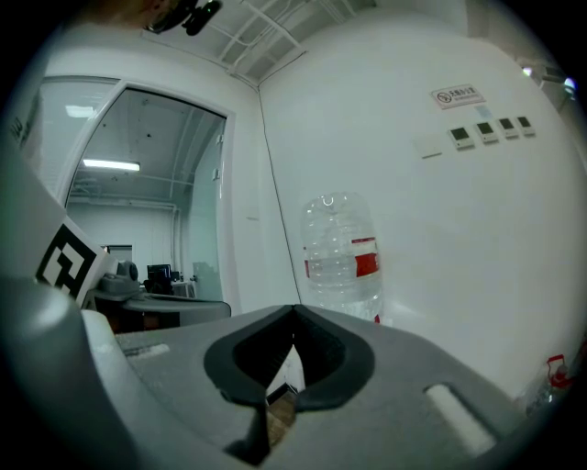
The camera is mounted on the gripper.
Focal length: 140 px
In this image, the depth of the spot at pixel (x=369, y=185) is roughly 52.4 cm.
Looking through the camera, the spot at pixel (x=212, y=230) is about 85.4 cm away.
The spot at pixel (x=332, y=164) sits 62.8 cm from the camera.
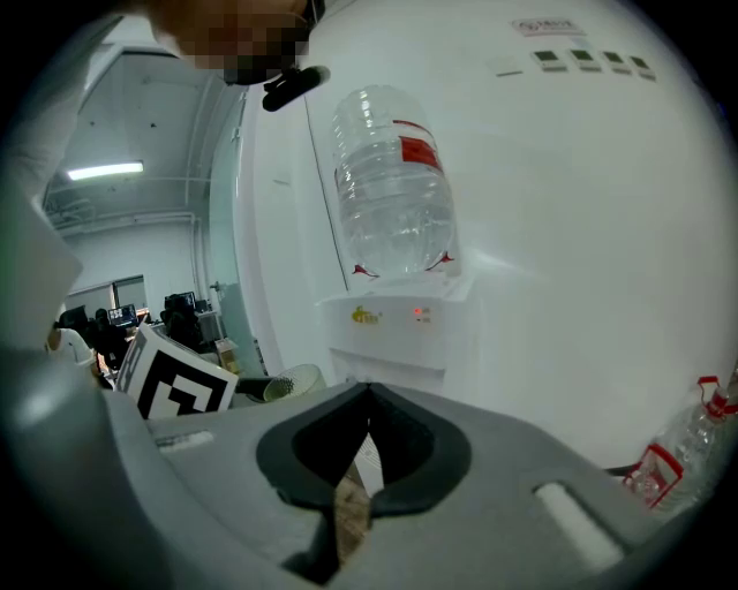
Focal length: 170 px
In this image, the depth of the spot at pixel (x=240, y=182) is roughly 59.7 cm.
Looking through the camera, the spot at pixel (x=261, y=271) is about 68.7 cm away.
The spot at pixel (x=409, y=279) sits 32.1 cm from the camera.
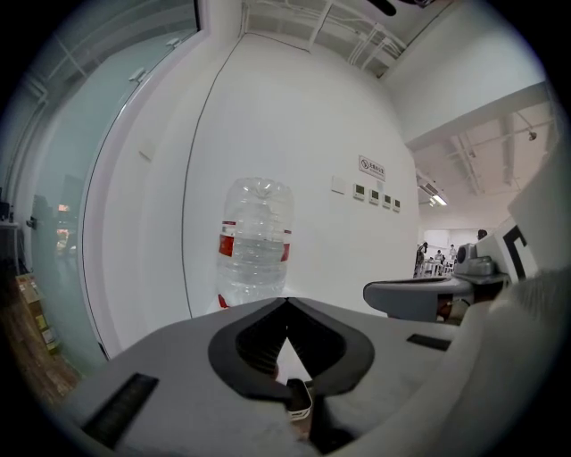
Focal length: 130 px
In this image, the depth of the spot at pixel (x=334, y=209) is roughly 72.4 cm.
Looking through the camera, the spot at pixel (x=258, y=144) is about 61.4 cm away.
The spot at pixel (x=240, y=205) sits 38.4 cm from the camera.
